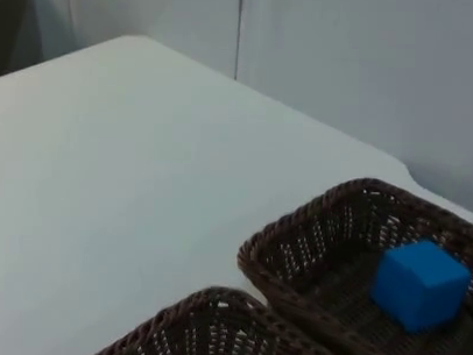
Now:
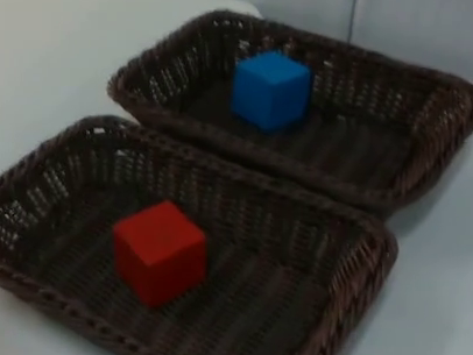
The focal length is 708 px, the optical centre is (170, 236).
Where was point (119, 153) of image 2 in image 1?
[240, 332]
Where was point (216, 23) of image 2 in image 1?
[365, 192]
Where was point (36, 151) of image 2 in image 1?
[153, 321]
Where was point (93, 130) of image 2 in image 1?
[217, 304]
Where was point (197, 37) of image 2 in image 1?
[342, 205]
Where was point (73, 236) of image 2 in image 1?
out of view
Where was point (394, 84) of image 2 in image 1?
out of view
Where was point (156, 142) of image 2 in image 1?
[285, 334]
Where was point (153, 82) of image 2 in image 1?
[287, 250]
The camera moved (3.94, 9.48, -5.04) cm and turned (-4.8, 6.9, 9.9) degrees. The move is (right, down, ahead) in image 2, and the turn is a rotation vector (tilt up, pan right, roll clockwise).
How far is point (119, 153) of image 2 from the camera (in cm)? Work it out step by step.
Match in image 1: (240, 332)
Lens distortion: small
Corrected for the turn = (240, 332) rotated by (4.8, -6.9, -9.9) degrees = (165, 266)
Parallax in y = 266 - 153 = 113 px
Pixels from centre = 266 - 236 = 30 px
Depth = (focal length * move down - pixels from centre * move ahead) / parallax = (708 * 9.48 - 30 * (-5.04)) / 113 = (6711.84 - (-151.2)) / 113 = 6863.04 / 113 = 60.7 cm
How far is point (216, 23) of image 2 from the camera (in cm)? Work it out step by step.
Match in image 1: (365, 192)
Lens distortion: small
Corrected for the turn = (365, 192) rotated by (4.8, -6.9, -9.9) degrees = (262, 109)
Parallax in y = 109 - 23 = 86 px
Pixels from centre = 109 - 236 = -127 px
Depth = (focal length * move down - pixels from centre * move ahead) / parallax = (708 * 9.48 - (-127) * (-5.04)) / 86 = (6711.84 - 640.08) / 86 = 6071.76 / 86 = 70.6 cm
